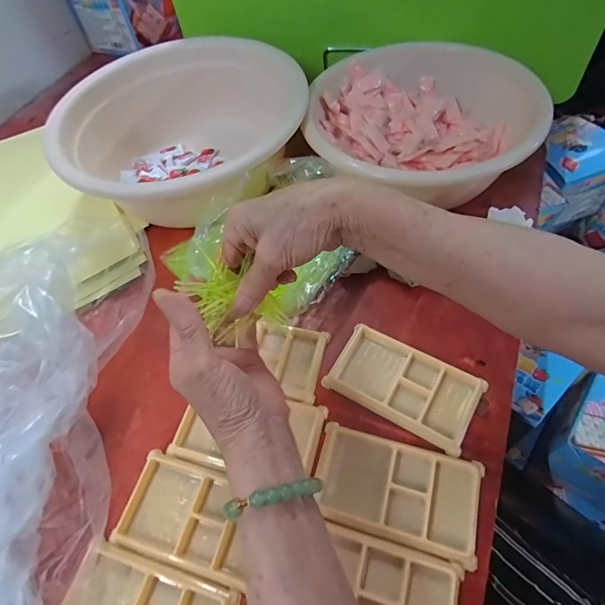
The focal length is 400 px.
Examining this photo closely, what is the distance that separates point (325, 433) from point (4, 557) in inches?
10.84

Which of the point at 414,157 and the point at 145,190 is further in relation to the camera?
the point at 414,157

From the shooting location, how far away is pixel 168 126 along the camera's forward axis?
0.653m

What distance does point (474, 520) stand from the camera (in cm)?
32.6

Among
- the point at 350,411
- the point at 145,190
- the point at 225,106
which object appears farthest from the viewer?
the point at 225,106

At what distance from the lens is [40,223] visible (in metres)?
0.750

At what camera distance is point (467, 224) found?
25.6cm

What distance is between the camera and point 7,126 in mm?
777

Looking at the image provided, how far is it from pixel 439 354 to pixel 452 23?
2.003ft

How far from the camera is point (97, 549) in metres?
0.339

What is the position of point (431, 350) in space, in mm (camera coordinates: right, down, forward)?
(133, 49, 414)

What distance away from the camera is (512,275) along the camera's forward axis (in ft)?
0.820

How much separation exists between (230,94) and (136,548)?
59.8cm

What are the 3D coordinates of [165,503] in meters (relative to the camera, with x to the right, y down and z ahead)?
(-0.126, 0.186, 0.371)

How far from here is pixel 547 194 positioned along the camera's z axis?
0.717 meters

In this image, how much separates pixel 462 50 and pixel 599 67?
0.594 metres

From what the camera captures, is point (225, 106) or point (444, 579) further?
point (225, 106)

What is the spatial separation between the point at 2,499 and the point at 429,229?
1.323 feet

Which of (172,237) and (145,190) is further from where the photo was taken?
(172,237)

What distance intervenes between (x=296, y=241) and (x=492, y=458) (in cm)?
26.1

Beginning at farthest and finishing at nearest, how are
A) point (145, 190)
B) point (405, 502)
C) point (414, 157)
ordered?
point (414, 157), point (145, 190), point (405, 502)

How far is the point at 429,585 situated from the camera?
308mm

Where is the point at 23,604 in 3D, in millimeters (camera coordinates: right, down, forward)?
(-210, 227, 302)
